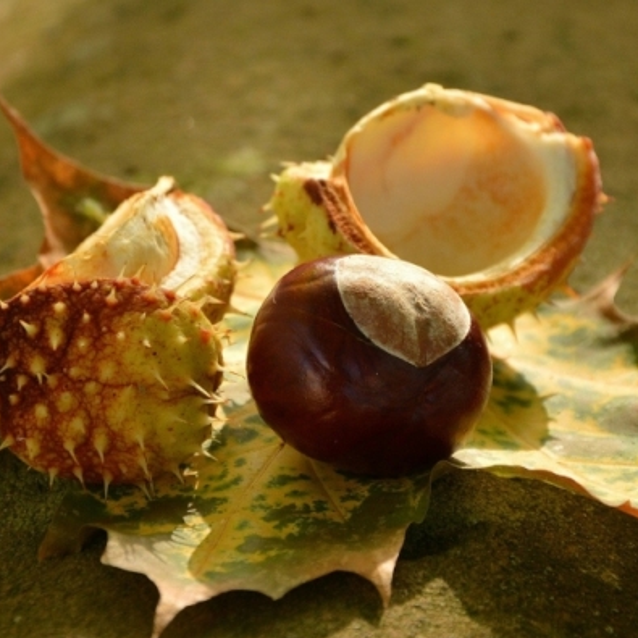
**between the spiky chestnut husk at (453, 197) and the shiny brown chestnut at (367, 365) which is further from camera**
The spiky chestnut husk

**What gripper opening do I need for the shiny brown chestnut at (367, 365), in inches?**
Roughly 1.2 in

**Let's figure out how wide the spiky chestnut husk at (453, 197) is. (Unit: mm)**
Roughly 49 mm

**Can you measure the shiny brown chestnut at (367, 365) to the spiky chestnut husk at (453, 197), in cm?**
Roughly 7.0 cm

